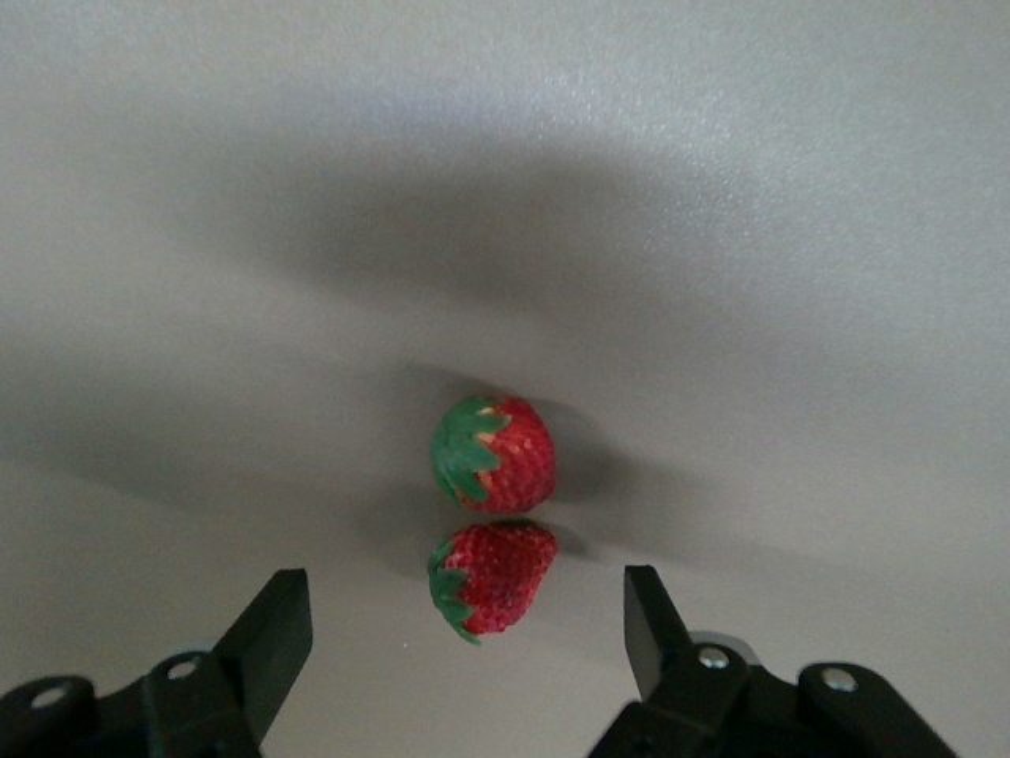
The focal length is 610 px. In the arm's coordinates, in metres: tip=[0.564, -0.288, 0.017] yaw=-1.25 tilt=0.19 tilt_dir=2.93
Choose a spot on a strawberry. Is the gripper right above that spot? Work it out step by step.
Strawberry: pixel (485, 572)
Spot straight below the gripper: (472, 590)
Gap right in the picture ~ 0.003 m
Gap up in the picture ~ 0.004 m
Picture right, in the arm's axes = (cos(yaw), sin(yaw)) = (cos(-1.25), sin(-1.25)) = (0.315, -0.949)
Picture up, in the arm's axes = (-sin(yaw), cos(yaw)) = (0.949, 0.315)
Move = gap right * picture right + gap up * picture up = 0.003 * (0.315, -0.949) + 0.004 * (0.949, 0.315) = (0.005, -0.002) m
Target = tip + move = (0.564, -0.288) + (0.005, -0.002) = (0.569, -0.290) m
Distance to move = sqrt(0.005**2 + (-0.002)**2) = 0.005 m
Lined up (within 0.02 m)? 0.005 < 0.02, so yes
